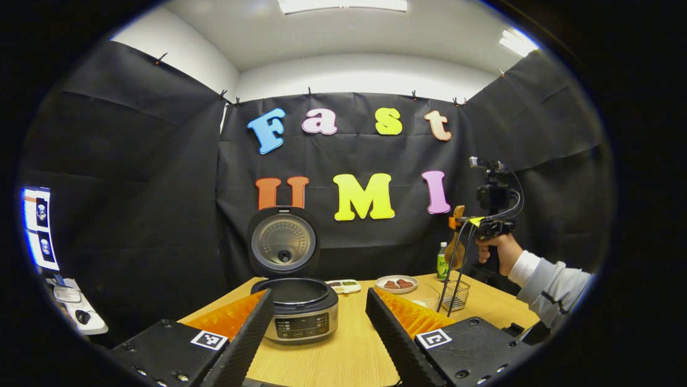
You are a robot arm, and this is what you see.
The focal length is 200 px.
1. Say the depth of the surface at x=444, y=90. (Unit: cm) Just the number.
133.2
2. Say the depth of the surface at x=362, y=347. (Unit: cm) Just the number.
32.9
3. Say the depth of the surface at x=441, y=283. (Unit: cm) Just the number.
72.3
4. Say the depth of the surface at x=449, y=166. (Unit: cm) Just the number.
109.8
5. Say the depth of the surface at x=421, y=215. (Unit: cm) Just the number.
105.4
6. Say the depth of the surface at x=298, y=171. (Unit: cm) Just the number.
109.4
